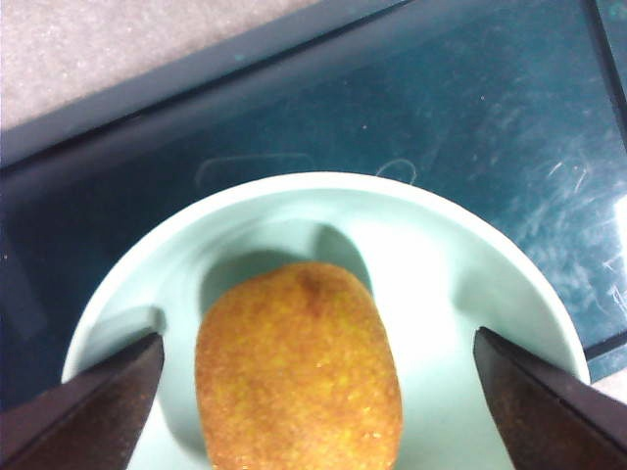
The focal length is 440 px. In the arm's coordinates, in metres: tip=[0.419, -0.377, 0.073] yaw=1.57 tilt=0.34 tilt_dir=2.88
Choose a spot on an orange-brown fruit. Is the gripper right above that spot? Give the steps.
Orange-brown fruit: at (299, 367)
Where the gripper would land: (324, 342)
Gap right in the image ~ -0.008 m
Gap up in the image ~ -0.002 m
Image right, in the arm's axes = (cos(yaw), sin(yaw)) = (cos(1.57), sin(1.57)) = (0.001, 1.000)
Image up, in the arm's axes = (-sin(yaw), cos(yaw)) = (-1.000, 0.001)
Move = gap right * image right + gap up * image up = -0.008 * (0.001, 1.000) + (-0.002) * (-1.000, 0.001) = (0.002, -0.008) m
Target = tip + move = (0.419, -0.377) + (0.002, -0.008) = (0.421, -0.385) m
Length of the move = sqrt(0.002**2 + (-0.008)**2) = 0.008 m
Lined up (within 0.02 m)? 0.008 < 0.02, so yes
